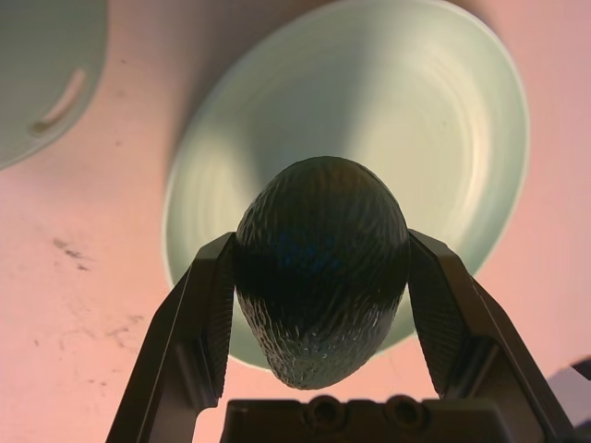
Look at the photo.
- depth of the mint green plate near (461,120)
- 19.0 centimetres.
- depth of the avocado near (320,268)
- 10.0 centimetres.
- depth of point (526,401)
- 6.9 centimetres.
- depth of point (39,363)
- 18.8 centimetres.
- depth of point (389,170)
- 19.7 centimetres.
- depth of point (105,313)
- 18.9 centimetres.
